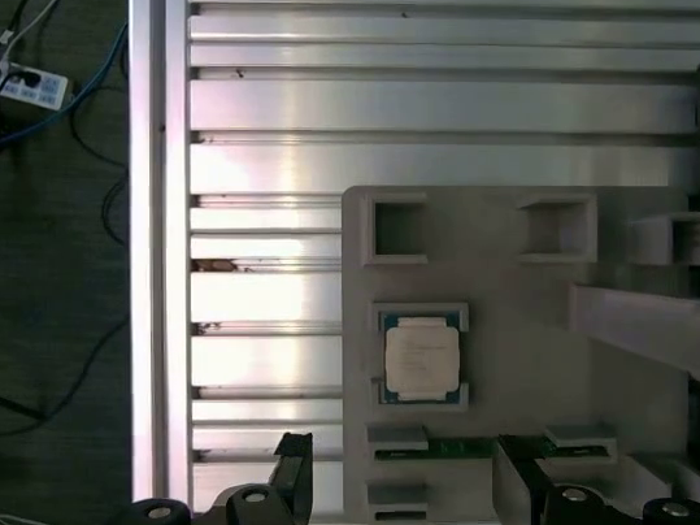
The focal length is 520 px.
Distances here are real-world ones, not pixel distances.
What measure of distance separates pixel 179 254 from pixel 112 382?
0.983m

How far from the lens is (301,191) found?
0.319 metres

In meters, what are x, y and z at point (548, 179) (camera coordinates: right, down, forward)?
(0.125, -0.052, 0.315)

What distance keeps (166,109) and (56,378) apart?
1067 mm

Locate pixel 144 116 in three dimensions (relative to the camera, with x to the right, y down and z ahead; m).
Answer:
(-0.125, -0.089, 0.317)

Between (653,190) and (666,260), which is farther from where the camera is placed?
(653,190)

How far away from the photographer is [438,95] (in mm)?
316

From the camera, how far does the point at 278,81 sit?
0.318m

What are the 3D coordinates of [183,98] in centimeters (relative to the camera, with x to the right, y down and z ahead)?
(-10.2, -10.1, 31.8)

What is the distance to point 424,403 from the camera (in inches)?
11.94

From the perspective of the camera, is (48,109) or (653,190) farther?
(48,109)

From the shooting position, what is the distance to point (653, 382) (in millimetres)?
313

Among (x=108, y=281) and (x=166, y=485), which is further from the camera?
(x=108, y=281)

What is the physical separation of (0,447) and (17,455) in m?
0.041

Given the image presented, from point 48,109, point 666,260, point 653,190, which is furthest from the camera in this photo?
point 48,109

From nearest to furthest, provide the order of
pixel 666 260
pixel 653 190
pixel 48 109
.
pixel 666 260, pixel 653 190, pixel 48 109

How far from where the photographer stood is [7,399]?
1.123 meters

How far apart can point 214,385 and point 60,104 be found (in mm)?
1061

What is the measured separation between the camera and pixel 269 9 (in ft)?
1.043

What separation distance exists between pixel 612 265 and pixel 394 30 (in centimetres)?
20.0

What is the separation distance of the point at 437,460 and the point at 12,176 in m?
1.209

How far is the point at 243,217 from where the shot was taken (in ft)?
1.054

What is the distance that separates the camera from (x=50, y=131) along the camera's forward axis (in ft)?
3.768
